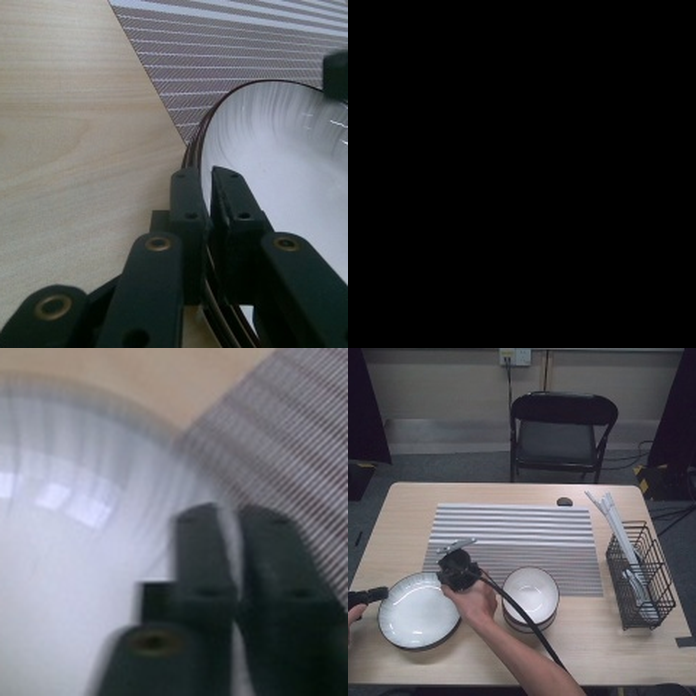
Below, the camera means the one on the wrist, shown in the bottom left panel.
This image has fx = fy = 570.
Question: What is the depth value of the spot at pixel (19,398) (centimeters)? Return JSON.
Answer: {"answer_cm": 15.7}

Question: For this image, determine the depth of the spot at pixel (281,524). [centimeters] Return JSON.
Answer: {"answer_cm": 9.7}

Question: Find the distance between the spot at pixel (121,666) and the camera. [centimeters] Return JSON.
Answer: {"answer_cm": 6.5}

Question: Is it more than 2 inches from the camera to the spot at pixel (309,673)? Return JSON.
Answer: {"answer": true}

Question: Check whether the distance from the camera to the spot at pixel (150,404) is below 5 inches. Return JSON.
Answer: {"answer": false}

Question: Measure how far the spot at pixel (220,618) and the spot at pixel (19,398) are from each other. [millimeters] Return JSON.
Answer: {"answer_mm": 105}

